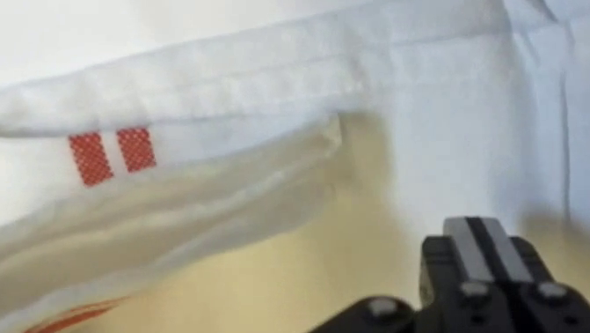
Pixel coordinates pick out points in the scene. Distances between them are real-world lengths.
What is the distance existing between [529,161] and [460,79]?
3.1 cm

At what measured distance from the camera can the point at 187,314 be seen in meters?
0.233

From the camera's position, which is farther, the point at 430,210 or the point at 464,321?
the point at 430,210

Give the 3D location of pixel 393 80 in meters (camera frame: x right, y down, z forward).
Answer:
(0.029, -0.025, 0.190)

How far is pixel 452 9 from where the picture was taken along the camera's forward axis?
0.592 feet

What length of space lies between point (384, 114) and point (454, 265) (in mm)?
63

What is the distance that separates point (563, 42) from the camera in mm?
163

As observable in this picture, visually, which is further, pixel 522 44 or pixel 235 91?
pixel 235 91

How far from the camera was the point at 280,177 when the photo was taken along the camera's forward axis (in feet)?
0.633

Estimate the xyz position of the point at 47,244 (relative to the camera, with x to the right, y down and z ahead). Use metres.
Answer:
(-0.065, 0.021, 0.177)

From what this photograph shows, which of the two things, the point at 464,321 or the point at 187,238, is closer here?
the point at 464,321

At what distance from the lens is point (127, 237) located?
0.186 meters

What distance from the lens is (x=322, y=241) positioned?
0.707 feet

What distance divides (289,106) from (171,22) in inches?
1.76

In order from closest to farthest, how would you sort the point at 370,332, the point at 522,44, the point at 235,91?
the point at 370,332, the point at 522,44, the point at 235,91

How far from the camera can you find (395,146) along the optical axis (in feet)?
0.645

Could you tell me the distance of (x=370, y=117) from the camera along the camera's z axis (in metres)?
0.196

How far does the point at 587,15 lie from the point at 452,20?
1.46 inches

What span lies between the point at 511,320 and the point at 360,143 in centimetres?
9.3

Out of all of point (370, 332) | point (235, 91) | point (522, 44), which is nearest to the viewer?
point (370, 332)

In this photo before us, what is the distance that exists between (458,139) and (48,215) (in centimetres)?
11.5

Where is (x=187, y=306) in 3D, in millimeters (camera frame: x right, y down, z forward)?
(-38, 50, 232)

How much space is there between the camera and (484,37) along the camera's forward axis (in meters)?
0.176
